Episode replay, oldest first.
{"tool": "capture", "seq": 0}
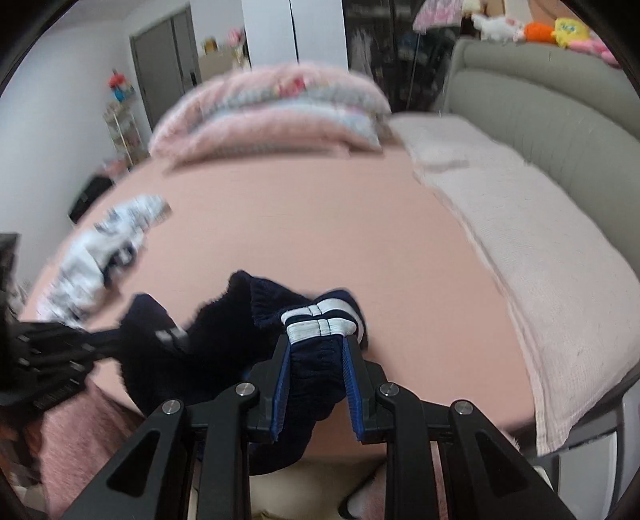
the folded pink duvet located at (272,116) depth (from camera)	68.7cm.
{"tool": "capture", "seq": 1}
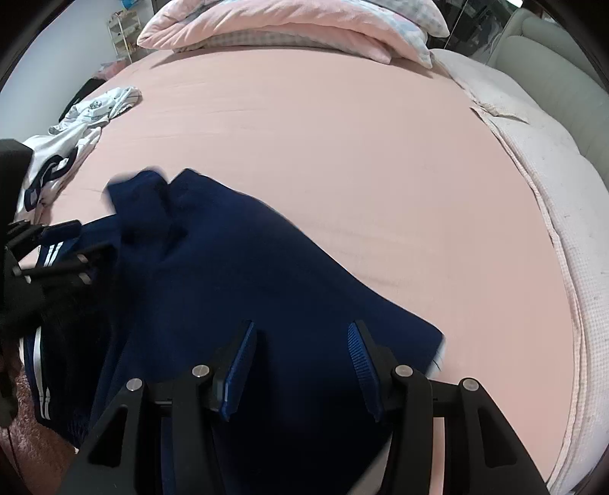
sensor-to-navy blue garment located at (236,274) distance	14.2cm.
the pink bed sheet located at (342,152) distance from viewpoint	20.5cm.
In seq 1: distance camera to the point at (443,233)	16.9cm.
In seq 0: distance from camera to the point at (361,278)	38.8cm.
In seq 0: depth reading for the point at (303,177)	64.7cm.
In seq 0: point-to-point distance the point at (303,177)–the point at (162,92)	285.3cm.
